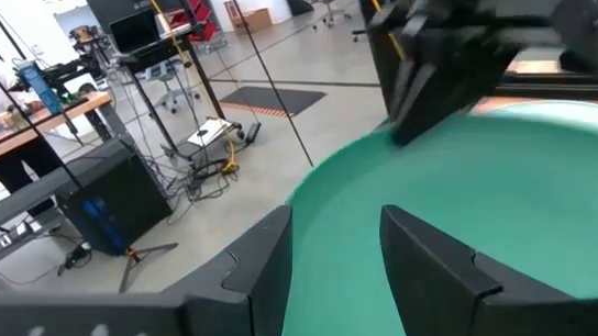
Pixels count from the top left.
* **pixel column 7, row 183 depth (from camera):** 256.8 cm.
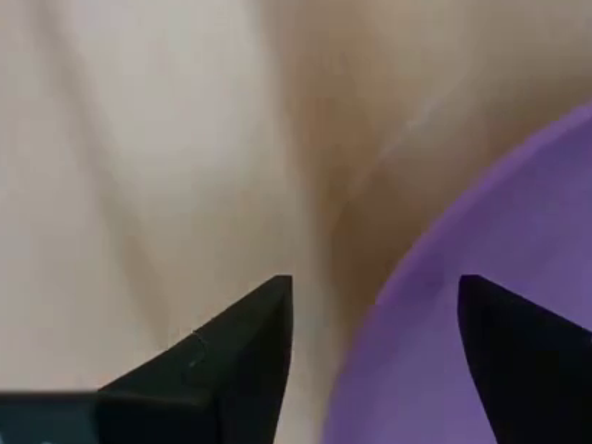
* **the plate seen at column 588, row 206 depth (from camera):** 10.9 cm.
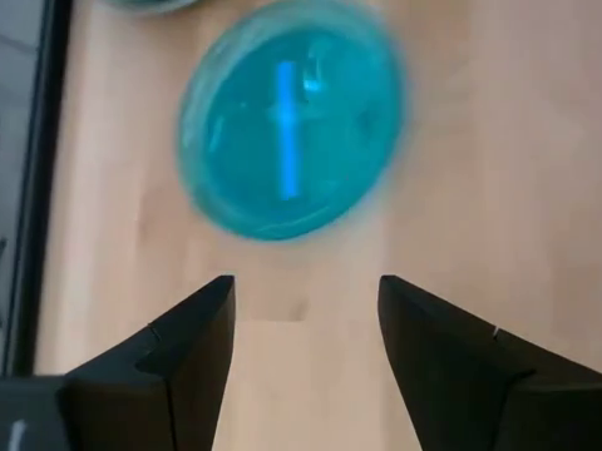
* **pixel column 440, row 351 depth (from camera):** 7.9 cm.
